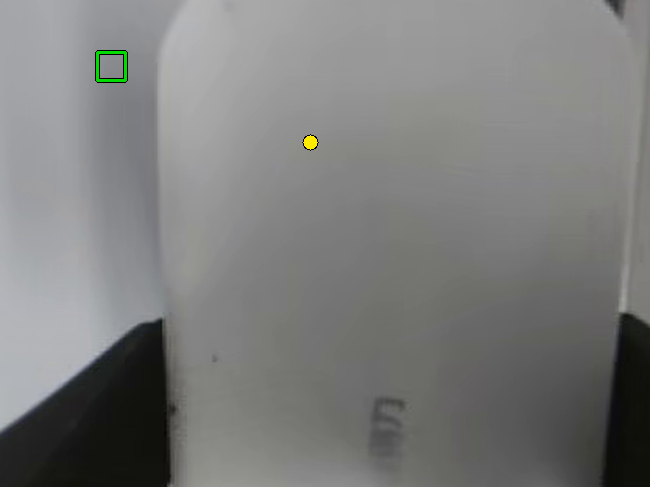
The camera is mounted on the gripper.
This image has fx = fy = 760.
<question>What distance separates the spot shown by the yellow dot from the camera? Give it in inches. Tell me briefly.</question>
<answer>It's about 4.0 in away.</answer>
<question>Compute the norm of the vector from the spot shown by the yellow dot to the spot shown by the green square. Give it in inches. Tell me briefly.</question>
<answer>Straight line: 1.8 in.</answer>
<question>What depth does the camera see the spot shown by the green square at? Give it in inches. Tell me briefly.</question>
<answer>Around 5.0 in.</answer>
